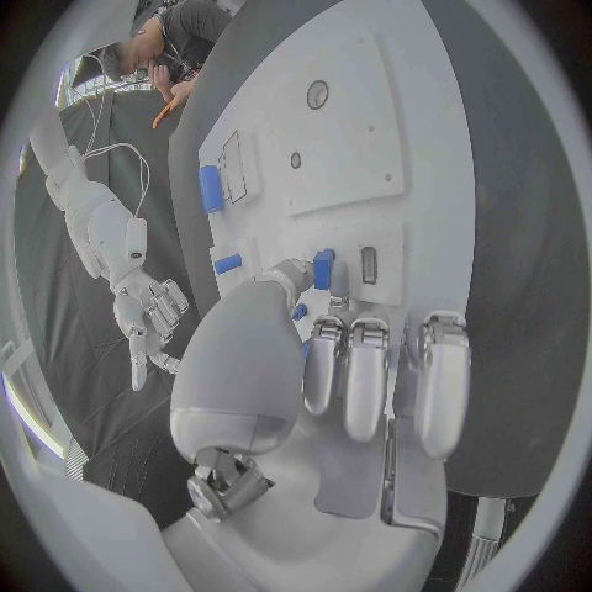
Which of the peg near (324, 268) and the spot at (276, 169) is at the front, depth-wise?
The peg near (324, 268).
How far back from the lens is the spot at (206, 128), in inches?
~9.1 inches.
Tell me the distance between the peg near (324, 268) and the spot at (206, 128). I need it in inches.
~13.1 inches.
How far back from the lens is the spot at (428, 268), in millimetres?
~93 millimetres.
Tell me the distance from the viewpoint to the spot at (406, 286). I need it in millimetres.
~108 millimetres.
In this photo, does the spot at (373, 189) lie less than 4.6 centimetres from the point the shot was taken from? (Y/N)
N.
